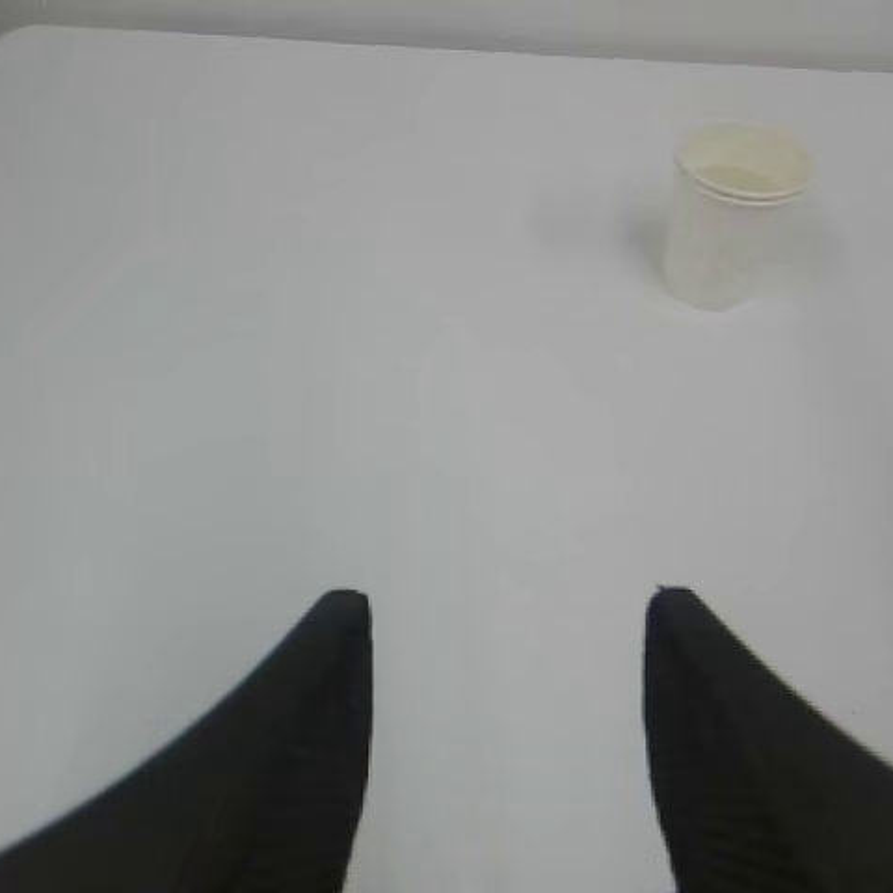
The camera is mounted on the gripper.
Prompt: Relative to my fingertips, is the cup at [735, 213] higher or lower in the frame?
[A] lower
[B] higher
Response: [B]

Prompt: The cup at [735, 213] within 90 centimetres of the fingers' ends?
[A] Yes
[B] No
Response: [A]

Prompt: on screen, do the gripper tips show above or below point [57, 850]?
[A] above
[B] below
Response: [A]

